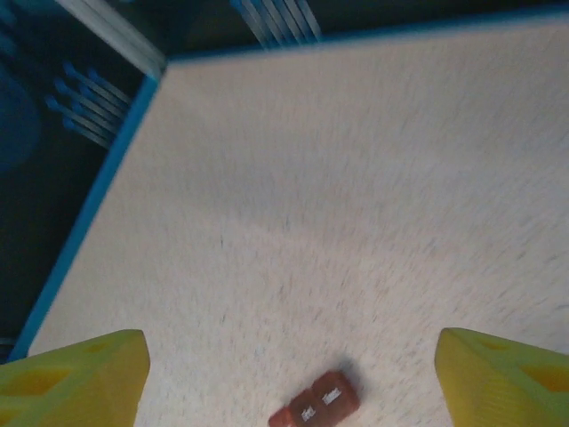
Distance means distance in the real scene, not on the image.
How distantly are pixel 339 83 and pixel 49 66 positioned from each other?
0.543 m

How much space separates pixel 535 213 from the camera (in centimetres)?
29.8

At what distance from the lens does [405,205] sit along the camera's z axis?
14.16 inches

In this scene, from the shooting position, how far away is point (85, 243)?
2.142 feet

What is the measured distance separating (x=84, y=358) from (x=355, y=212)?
0.338 meters

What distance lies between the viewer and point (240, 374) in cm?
38.8

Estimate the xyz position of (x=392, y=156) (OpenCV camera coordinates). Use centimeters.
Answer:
(11.9, -6.8, 38.8)

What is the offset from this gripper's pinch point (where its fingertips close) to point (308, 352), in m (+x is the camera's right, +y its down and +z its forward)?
(0.022, 0.105, 0.264)

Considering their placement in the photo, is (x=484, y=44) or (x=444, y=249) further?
(x=484, y=44)

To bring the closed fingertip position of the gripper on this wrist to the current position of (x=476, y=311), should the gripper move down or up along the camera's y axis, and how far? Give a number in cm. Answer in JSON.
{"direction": "down", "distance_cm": 4.6}

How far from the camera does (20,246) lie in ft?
2.130

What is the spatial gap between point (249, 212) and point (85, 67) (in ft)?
1.643

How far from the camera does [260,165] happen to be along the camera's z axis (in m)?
0.488

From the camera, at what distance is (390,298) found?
0.334m

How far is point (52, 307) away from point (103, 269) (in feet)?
0.490

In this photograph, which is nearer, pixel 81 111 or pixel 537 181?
pixel 537 181

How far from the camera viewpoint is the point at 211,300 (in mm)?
448

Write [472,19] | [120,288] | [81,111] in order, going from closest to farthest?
[472,19]
[120,288]
[81,111]

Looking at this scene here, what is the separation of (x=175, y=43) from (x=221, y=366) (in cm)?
62.6

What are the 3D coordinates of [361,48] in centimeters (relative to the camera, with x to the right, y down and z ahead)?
(10.3, -23.0, 47.1)

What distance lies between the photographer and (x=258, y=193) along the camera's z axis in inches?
18.56

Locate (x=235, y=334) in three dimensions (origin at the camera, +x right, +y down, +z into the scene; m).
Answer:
(-0.060, 0.139, 0.410)

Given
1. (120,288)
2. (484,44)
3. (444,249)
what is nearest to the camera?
(444,249)

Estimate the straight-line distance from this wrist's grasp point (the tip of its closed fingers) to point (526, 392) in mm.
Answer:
52

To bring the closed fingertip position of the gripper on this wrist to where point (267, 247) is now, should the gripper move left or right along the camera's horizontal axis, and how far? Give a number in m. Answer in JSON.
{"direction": "left", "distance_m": 0.024}

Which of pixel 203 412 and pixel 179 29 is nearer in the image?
pixel 203 412

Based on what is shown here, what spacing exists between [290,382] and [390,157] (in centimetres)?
26.4
